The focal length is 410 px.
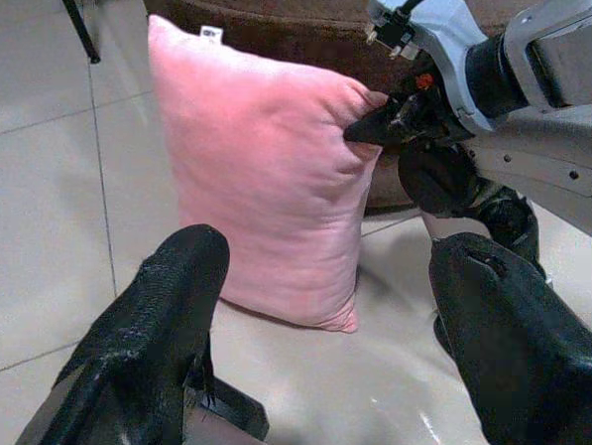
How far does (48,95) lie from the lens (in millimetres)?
929

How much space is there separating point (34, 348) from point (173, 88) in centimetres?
45.2

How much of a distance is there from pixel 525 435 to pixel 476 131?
0.776 feet

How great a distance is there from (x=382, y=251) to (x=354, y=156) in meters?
0.318

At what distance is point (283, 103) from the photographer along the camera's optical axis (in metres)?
0.366

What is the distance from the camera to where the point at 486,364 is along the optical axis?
0.251ft

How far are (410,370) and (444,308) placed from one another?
512mm

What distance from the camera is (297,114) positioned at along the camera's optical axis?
36.6cm

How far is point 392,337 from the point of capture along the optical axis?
1.929 ft

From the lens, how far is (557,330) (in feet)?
0.208

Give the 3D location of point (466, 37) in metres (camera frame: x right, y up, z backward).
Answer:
(0.107, 0.115, -0.251)

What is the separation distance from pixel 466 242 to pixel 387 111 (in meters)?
0.257

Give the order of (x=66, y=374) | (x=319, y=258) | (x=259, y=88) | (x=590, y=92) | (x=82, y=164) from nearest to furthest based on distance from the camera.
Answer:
(x=66, y=374)
(x=590, y=92)
(x=259, y=88)
(x=319, y=258)
(x=82, y=164)

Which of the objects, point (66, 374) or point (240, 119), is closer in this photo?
point (66, 374)

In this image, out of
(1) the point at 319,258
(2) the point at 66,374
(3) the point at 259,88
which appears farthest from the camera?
(1) the point at 319,258

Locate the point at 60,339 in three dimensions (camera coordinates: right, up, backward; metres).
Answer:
(-0.348, -0.173, -0.598)

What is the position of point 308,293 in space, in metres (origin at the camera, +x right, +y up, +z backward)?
(0.017, -0.092, -0.531)

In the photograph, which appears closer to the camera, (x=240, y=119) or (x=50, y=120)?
(x=240, y=119)

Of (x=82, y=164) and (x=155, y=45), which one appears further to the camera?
(x=82, y=164)

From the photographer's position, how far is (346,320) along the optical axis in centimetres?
58.7

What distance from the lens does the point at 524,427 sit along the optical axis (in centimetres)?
6.6

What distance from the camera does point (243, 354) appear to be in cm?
57.7

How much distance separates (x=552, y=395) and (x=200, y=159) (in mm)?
404
